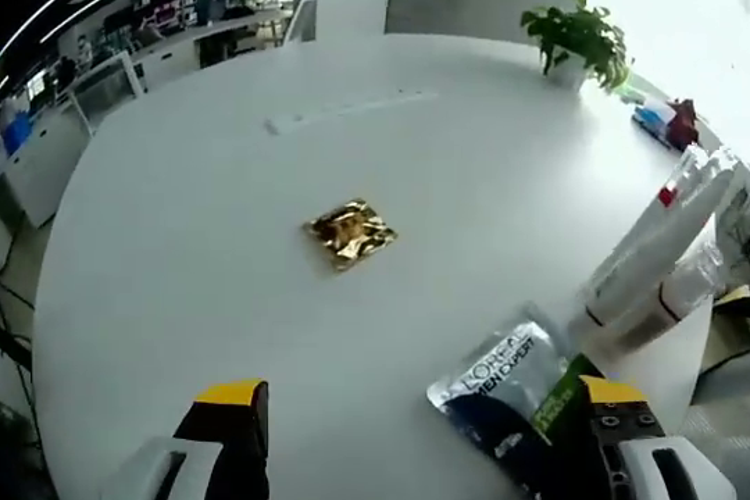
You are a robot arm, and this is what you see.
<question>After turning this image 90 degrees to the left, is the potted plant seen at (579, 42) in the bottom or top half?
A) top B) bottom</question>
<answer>A) top</answer>
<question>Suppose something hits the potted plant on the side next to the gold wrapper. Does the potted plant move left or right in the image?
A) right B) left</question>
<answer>A) right</answer>
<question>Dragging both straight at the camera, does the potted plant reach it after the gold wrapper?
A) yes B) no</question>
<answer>A) yes</answer>
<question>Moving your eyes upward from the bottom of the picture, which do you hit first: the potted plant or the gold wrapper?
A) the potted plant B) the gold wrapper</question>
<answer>B) the gold wrapper</answer>
